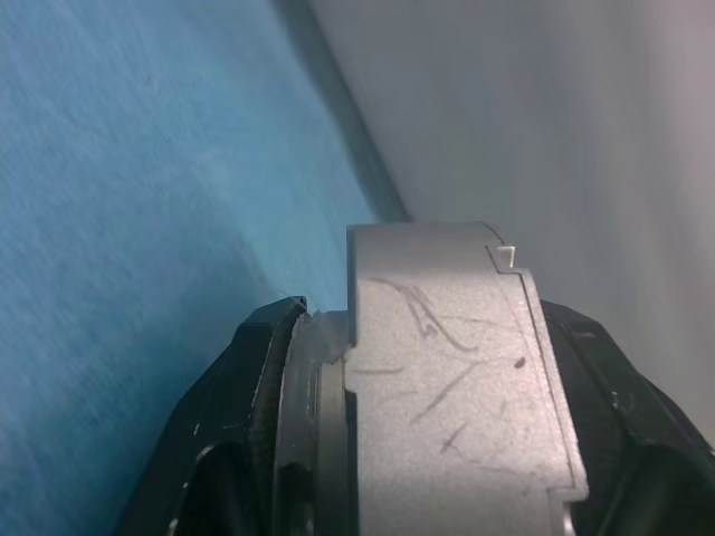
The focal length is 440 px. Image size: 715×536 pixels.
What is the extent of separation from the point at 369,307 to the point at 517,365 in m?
0.023

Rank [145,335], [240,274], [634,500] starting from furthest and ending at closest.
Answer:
[240,274], [145,335], [634,500]

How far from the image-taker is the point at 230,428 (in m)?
0.062

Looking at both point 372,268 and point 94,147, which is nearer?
point 372,268

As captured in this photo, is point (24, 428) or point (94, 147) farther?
point (94, 147)

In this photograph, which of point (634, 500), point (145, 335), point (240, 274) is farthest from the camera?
point (240, 274)

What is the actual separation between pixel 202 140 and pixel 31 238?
2.88 inches

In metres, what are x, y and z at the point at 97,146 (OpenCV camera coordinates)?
(-0.062, -0.030, 0.104)

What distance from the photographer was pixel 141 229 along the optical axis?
0.105 meters

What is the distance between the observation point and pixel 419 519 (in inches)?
2.12

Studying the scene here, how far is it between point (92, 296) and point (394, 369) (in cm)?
6.4

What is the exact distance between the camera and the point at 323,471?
0.064 meters

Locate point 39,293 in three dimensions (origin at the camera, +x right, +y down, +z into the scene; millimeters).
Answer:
(-58, 4, 79)

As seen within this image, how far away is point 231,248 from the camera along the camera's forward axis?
0.447ft

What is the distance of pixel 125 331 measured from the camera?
0.292 feet

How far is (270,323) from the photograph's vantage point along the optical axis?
0.080 meters

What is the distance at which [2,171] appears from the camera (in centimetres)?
8.2

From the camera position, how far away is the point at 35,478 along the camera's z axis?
6.7 centimetres

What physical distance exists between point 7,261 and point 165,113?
0.237 ft

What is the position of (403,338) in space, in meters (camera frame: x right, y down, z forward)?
(0.007, 0.010, 0.065)

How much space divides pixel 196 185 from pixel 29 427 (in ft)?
0.265

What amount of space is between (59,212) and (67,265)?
0.47 inches
